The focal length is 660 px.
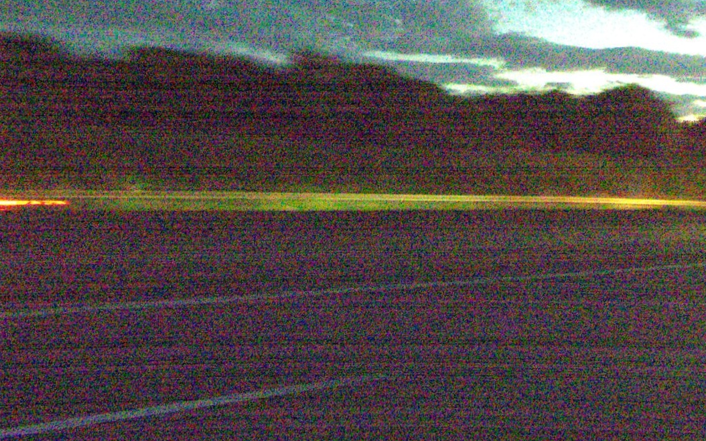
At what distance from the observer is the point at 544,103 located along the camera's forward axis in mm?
54993

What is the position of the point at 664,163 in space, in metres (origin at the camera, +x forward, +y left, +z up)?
(53.42, -25.77, 4.53)

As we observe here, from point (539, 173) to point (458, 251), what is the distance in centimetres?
3543

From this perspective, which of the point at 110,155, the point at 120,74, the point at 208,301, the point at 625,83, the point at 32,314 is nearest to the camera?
the point at 32,314

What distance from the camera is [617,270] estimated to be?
468 inches

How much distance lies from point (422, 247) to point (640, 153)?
50.5 meters

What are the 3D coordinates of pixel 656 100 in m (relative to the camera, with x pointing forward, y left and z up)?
(55.83, -26.42, 9.98)

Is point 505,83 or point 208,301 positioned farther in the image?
point 505,83

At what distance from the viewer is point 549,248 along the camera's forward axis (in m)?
12.9

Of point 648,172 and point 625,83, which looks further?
point 625,83

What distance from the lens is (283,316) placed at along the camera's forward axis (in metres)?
7.32

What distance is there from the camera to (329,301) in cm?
824

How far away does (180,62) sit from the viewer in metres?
44.1

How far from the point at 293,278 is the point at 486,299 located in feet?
9.61

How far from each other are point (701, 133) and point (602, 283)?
5843 cm

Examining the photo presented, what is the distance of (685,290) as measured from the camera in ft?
31.8

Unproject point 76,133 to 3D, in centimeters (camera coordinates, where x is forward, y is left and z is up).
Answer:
(3305, 1362, 416)

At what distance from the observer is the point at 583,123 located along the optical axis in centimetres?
5417

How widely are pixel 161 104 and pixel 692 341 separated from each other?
36898 mm

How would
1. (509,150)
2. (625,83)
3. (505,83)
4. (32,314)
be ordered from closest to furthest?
1. (32,314)
2. (509,150)
3. (505,83)
4. (625,83)

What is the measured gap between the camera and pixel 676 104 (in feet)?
181

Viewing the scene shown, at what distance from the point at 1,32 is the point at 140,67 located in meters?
8.07

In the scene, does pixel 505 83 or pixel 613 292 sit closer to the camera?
pixel 613 292
